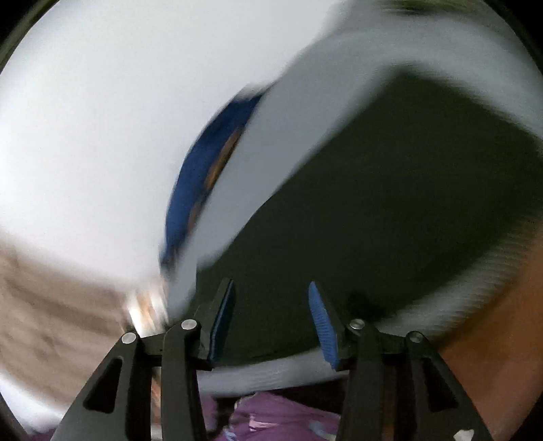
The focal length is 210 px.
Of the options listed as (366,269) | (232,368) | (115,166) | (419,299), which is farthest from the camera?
(115,166)

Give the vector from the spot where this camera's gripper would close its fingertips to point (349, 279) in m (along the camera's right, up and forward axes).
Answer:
(0.060, -0.001, 0.022)

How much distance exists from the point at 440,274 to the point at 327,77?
0.32 m

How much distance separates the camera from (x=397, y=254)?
0.12m

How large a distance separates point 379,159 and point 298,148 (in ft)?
0.44

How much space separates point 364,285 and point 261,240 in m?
0.16

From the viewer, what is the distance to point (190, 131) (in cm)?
55.5

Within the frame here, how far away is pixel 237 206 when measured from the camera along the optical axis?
0.39 metres

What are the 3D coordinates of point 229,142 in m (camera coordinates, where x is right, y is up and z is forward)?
(-0.110, 0.234, 0.518)

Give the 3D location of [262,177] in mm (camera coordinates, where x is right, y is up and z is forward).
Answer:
(-12, 86, 334)

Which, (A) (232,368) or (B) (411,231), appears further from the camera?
(A) (232,368)

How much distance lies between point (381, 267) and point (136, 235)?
3.206 ft

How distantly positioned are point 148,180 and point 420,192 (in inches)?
30.42

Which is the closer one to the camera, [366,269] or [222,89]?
[366,269]

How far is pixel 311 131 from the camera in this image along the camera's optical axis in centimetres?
25.7

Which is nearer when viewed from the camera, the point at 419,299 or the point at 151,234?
the point at 419,299

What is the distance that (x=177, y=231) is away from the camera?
2.287 feet

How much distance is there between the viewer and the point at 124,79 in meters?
0.37

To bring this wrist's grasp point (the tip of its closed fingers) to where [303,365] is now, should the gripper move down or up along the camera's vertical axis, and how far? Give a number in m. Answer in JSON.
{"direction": "down", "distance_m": 0.081}

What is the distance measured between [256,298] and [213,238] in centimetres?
24.1

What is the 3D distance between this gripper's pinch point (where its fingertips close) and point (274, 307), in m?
0.10

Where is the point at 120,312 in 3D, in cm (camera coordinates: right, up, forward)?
(-96.8, -53.4, 102.7)

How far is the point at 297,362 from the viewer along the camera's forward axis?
0.16 meters

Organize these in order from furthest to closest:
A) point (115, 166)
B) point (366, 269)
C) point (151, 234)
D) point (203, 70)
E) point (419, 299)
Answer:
1. point (151, 234)
2. point (115, 166)
3. point (203, 70)
4. point (366, 269)
5. point (419, 299)

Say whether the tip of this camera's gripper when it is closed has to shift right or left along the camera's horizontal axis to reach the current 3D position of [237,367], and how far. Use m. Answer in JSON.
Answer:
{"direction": "left", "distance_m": 0.045}

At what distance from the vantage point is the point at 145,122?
497mm

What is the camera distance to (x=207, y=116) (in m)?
0.53
